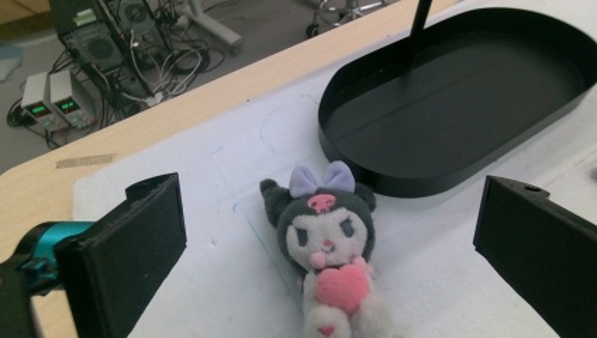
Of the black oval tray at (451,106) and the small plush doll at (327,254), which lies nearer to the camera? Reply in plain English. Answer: The small plush doll is nearer the lens.
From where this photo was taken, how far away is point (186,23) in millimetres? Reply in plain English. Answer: 1664mm.
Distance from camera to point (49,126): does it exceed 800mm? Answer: Yes
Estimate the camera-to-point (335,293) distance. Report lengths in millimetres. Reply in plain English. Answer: Looks like 163mm.
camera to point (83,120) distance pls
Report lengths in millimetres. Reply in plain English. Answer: 1264mm from the camera.
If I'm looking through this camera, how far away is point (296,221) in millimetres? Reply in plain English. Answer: About 195mm from the camera.
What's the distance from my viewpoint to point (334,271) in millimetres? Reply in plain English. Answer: 171mm, roughly.
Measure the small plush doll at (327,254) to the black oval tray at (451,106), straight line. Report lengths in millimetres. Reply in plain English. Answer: Estimated: 216mm.
